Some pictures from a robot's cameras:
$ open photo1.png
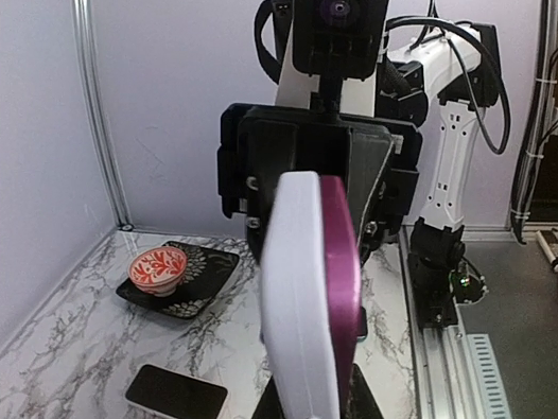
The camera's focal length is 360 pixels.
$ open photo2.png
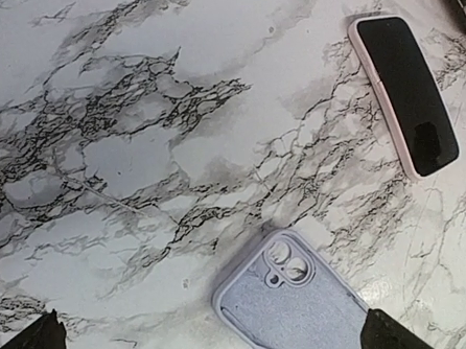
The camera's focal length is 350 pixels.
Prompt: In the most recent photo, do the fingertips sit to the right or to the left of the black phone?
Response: left

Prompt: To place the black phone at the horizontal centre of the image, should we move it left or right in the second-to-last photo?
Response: right

